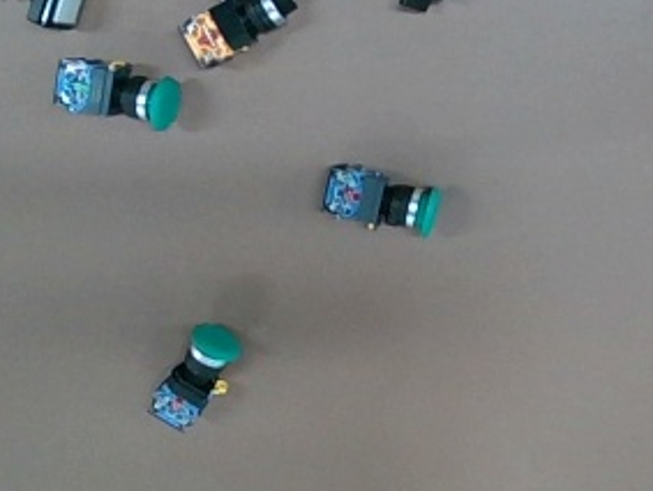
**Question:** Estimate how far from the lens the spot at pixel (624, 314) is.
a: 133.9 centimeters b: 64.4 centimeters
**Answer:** b: 64.4 centimeters

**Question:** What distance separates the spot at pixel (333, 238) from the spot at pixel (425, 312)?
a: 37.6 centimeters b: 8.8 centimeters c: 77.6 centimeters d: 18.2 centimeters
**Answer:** b: 8.8 centimeters

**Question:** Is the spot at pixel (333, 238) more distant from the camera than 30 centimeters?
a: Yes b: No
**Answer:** a: Yes

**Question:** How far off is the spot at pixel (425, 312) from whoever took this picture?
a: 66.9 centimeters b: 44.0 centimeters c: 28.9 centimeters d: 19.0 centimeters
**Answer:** a: 66.9 centimeters

